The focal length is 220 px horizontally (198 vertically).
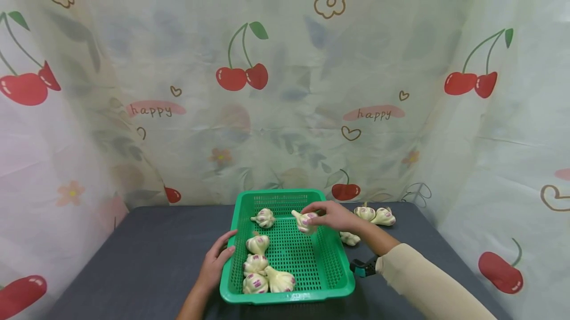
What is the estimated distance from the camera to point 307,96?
0.623m

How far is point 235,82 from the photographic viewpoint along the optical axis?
588mm

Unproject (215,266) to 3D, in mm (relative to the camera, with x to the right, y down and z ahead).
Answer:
(-145, 249, 468)

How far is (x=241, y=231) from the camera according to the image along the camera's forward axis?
59.9 centimetres

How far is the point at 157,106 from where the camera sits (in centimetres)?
58.9

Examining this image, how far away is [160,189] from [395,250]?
30.55 inches

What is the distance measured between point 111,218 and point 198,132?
15.28 inches

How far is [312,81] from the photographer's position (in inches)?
23.76

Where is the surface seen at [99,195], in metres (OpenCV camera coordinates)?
(-0.493, 0.106, 0.591)

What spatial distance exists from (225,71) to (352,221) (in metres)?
0.506

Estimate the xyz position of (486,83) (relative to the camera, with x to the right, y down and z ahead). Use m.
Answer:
(0.502, -0.210, 0.550)

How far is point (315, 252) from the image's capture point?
0.614m

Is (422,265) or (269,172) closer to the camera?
(422,265)

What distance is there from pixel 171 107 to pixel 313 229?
1.677 feet

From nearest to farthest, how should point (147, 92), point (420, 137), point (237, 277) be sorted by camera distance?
point (237, 277), point (147, 92), point (420, 137)

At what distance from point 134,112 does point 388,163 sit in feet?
2.512

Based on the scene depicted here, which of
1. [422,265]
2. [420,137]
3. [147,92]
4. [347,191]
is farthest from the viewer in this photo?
[347,191]

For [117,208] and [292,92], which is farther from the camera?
[117,208]

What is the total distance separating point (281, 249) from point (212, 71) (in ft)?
1.847

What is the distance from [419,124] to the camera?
2.152 ft

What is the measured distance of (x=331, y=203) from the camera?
0.503 meters

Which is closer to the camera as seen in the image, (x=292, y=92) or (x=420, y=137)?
(x=292, y=92)

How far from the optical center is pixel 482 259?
0.576 meters
